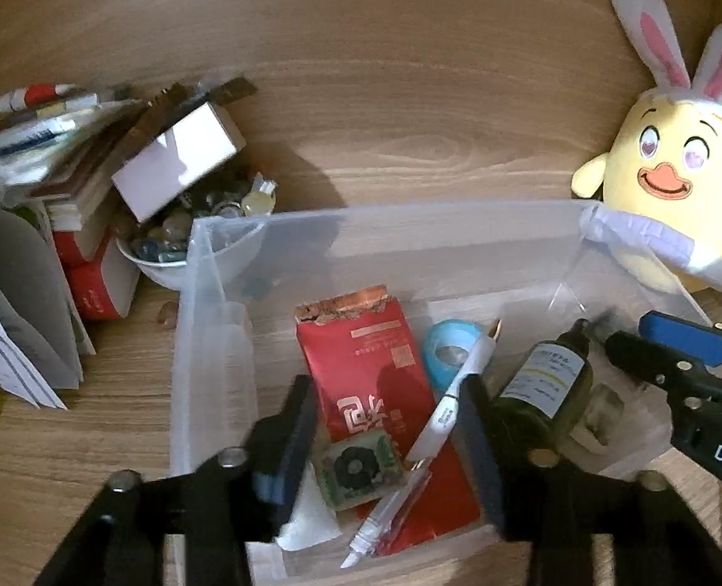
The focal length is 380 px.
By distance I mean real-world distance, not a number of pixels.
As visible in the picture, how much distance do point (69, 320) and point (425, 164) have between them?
282 mm

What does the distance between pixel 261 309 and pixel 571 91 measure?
304 millimetres

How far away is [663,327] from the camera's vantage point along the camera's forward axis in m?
0.153

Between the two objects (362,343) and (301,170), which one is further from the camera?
(301,170)

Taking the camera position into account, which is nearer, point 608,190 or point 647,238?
point 647,238

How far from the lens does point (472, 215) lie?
8.10 inches

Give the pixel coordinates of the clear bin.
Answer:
(390, 217)

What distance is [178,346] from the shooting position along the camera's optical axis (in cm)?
12.2

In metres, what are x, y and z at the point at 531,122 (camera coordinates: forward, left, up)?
(0.280, -0.144, 0.147)

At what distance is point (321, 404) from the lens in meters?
0.177

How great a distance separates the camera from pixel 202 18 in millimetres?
186

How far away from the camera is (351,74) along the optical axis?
236mm

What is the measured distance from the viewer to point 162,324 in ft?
0.738

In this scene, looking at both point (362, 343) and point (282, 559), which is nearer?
point (282, 559)

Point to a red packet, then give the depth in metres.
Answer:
[384,378], 0.181 metres

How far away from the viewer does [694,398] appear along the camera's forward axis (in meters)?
0.094

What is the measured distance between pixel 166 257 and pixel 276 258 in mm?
64

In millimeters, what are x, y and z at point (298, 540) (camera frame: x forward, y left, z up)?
(118, 24, -91)

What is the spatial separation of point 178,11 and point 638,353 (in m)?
0.328
